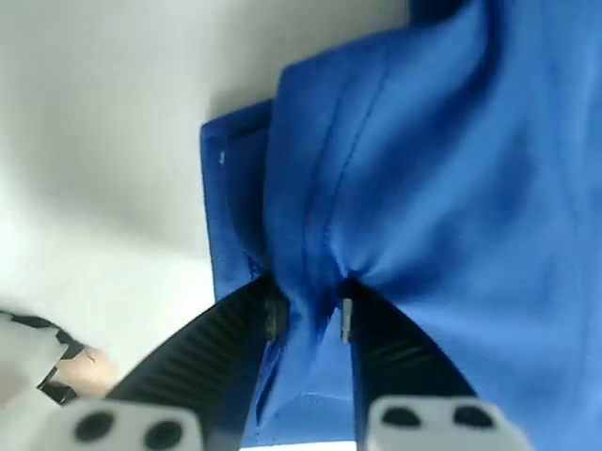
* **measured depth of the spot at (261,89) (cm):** 8.8
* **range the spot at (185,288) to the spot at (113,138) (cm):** 4.4
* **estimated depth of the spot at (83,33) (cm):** 8.8
